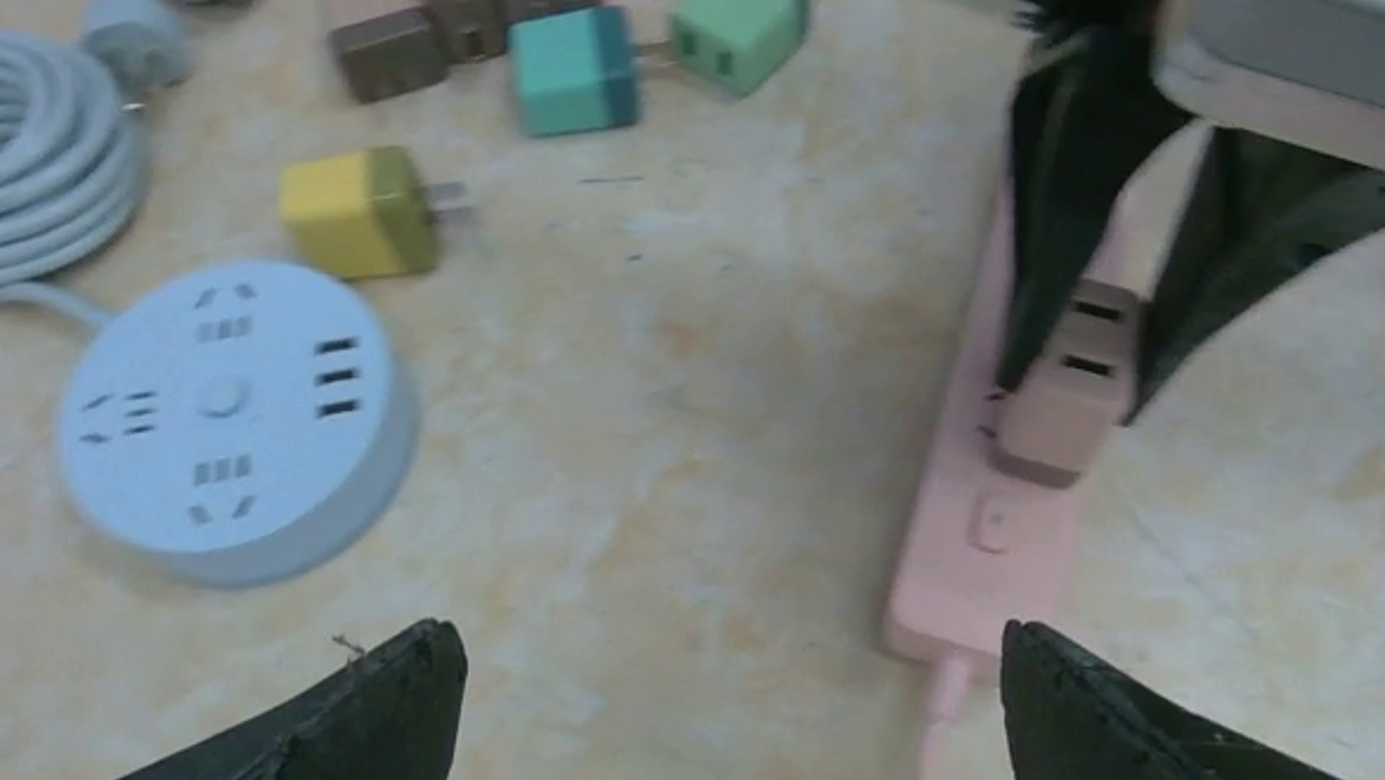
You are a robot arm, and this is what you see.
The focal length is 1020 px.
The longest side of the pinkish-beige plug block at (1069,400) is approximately 5.7 centimeters.
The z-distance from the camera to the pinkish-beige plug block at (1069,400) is 25.9 centimeters.
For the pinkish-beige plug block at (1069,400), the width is 2.6 centimeters.
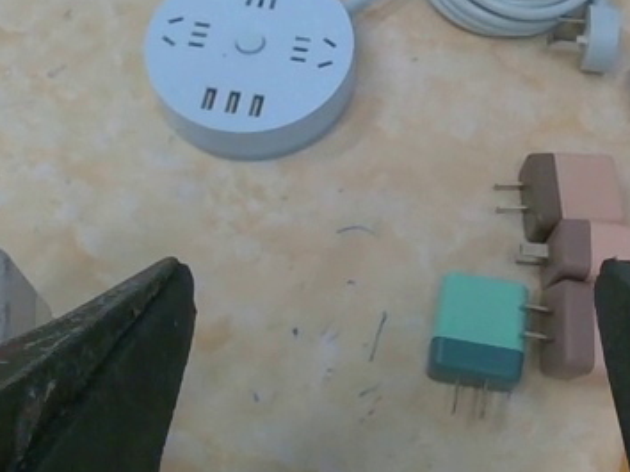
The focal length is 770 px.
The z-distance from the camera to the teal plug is 33.6 centimeters.
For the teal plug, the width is 3.9 centimeters.
